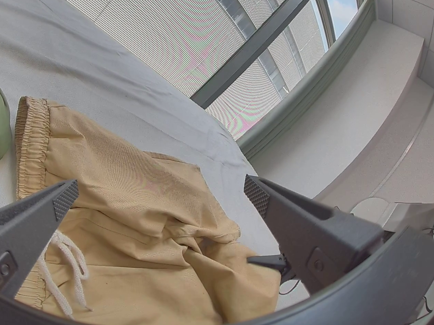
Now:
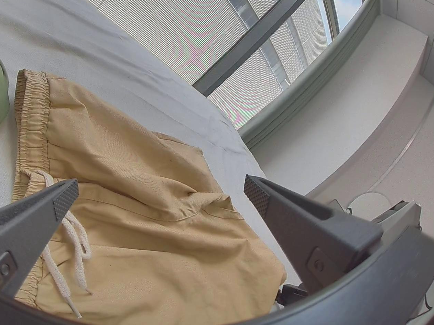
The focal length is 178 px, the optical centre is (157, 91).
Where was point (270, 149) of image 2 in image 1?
[270, 158]
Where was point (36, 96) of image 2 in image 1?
[36, 125]
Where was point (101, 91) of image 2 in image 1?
[99, 113]
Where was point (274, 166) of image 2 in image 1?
[274, 175]
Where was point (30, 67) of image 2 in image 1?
[30, 93]
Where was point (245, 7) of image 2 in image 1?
[242, 16]
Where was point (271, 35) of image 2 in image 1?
[269, 45]
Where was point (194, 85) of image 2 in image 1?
[192, 97]
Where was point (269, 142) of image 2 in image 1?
[269, 151]
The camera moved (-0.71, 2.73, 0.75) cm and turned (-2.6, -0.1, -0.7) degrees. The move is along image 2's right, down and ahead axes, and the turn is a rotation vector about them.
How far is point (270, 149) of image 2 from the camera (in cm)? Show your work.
In image 1: (270, 158)
Lens distortion: too large to triangulate
Depth ≈ 175.7 cm
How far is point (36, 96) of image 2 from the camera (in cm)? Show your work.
In image 1: (36, 125)
Lens distortion: too large to triangulate
Depth ≈ 16.8 cm
